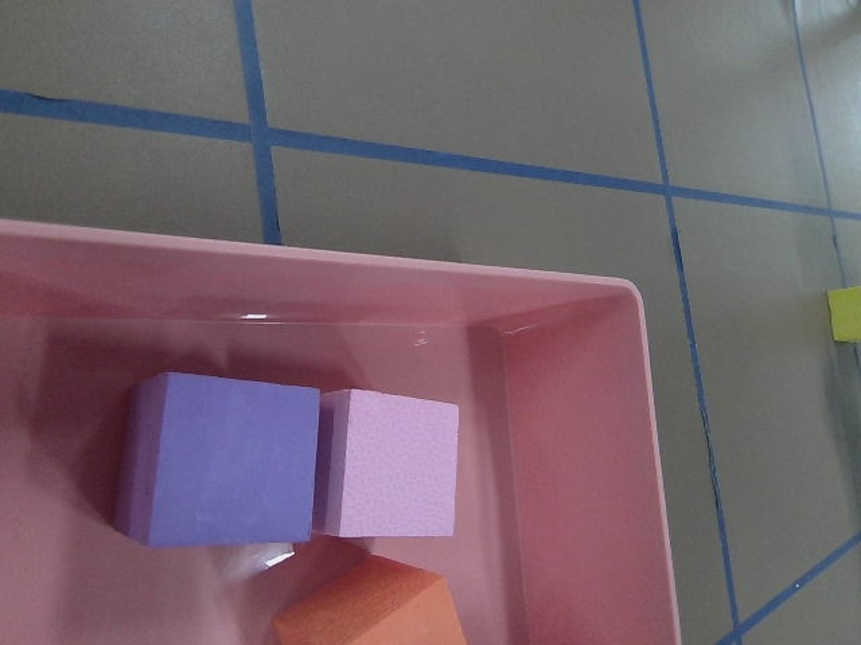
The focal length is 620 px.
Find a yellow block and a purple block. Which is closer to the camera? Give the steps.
Yellow block: at (844, 301), depth: about 77.3 cm
Purple block: at (219, 456), depth: about 23.1 cm
Compare the depths: 23.1 < 77.3
Answer: purple block
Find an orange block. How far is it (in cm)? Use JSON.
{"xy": [384, 604], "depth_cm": 27.4}
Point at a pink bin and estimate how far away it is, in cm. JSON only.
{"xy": [554, 558], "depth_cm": 37.9}
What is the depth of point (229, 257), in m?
0.204
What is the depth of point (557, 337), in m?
0.380
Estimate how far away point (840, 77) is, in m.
0.927
